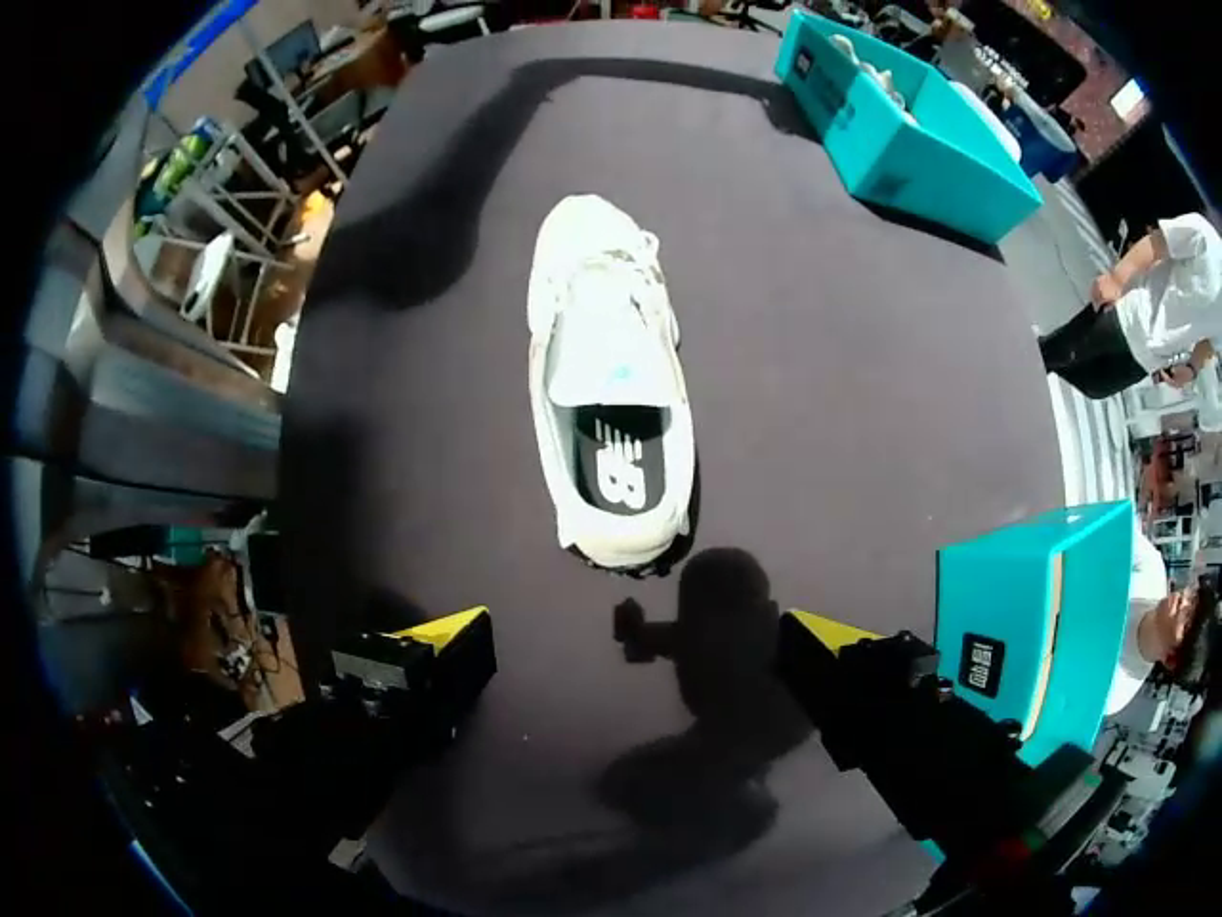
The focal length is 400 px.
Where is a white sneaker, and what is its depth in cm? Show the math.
Location: (608, 392)
Edge pixels: (531, 393), (681, 371)
Span in the image = sqrt((681 - 531)^2 + (393 - 371)^2) = 152 px
Real span ≈ 8.5 cm
Depth = focal length * real span / span in the image = 400 * 8.5 / 152 = 22.4 cm
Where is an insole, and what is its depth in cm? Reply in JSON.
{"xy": [617, 440], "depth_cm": 26.6}
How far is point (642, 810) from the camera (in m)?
0.266
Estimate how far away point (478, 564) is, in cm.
28.8
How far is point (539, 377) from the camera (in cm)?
21.6
